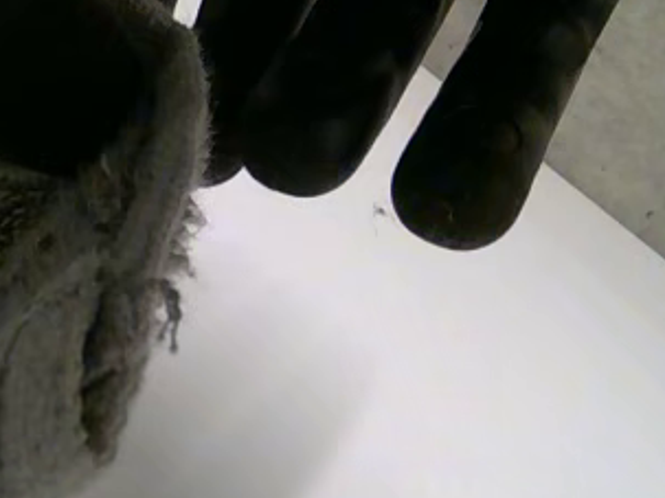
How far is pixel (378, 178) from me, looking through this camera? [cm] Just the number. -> 50.4
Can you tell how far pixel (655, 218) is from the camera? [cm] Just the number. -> 66.5
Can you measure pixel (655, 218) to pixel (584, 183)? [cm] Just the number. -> 5.4
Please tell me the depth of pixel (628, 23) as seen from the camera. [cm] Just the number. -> 63.5
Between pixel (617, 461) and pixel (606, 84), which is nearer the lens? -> pixel (617, 461)
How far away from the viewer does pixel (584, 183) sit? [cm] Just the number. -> 67.3
